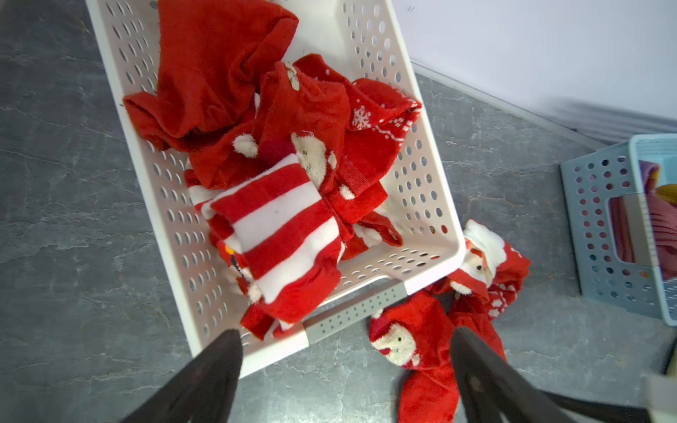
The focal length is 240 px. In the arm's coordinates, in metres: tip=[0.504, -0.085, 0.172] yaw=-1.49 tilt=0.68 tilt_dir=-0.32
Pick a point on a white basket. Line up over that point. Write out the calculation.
White basket: at (342, 28)
Where the gripper would land: (316, 311)
Gap right in the image ≈ 0.042 m
Gap up in the image ≈ 0.262 m
Image right, in the arm's axes = (cos(yaw), sin(yaw)) = (cos(-1.49), sin(-1.49)) = (0.081, -0.997)
Image up, in the arm's axes = (-sin(yaw), cos(yaw)) = (0.997, 0.081)
Move = gap right * image right + gap up * image up = 0.042 * (0.081, -0.997) + 0.262 * (0.997, 0.081) = (0.265, -0.021) m
New position = tip + move = (0.504, -0.085) + (0.265, -0.021) = (0.769, -0.106) m
Distance to move = sqrt(0.265^2 + (-0.021)^2) = 0.266 m
Lined up before moving (within 0.02 m)? 0.266 >= 0.02, so no
